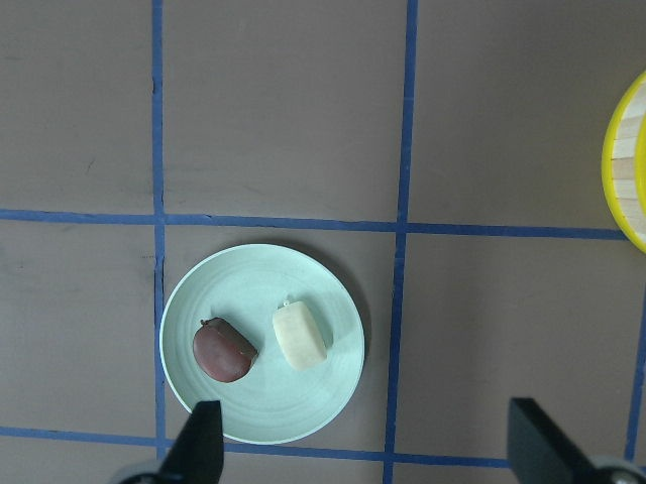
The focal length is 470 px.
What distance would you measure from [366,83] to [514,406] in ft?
1.20

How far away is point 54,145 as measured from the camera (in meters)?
0.47

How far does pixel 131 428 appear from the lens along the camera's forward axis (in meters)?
0.50

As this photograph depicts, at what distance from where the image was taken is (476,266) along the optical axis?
0.46 m

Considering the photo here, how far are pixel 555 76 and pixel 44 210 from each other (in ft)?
1.70

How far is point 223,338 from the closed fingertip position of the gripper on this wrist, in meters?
0.31

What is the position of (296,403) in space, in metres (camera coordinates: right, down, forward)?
(-0.032, 0.168, 0.481)

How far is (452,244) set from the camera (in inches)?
18.03

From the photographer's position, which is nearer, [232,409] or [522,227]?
[522,227]

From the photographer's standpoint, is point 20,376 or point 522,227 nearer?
point 522,227

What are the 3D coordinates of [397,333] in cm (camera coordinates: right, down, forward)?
(7.1, 9.3, 47.2)

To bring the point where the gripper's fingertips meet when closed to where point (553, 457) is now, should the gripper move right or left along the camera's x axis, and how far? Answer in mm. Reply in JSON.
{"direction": "right", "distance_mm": 45}

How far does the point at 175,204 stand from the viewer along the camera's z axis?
18.50 inches

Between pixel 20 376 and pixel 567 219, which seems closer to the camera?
pixel 567 219

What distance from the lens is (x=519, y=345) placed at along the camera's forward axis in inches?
18.33

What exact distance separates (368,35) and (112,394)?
17.75 inches

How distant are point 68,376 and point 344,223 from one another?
13.29 inches

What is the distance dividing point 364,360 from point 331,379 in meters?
0.04

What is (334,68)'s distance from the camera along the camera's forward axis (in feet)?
1.46

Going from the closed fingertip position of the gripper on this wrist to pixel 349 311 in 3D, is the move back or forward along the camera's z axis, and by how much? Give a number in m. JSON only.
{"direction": "forward", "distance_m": 0.291}

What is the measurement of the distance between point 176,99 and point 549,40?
358mm

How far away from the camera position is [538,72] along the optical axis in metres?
0.43

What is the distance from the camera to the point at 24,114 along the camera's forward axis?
0.47 metres

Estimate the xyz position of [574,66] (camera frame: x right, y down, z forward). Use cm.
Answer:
(23.0, -16.3, 43.2)

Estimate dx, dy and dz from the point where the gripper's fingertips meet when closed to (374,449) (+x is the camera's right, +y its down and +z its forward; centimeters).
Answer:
(3.8, 15.9, 32.6)
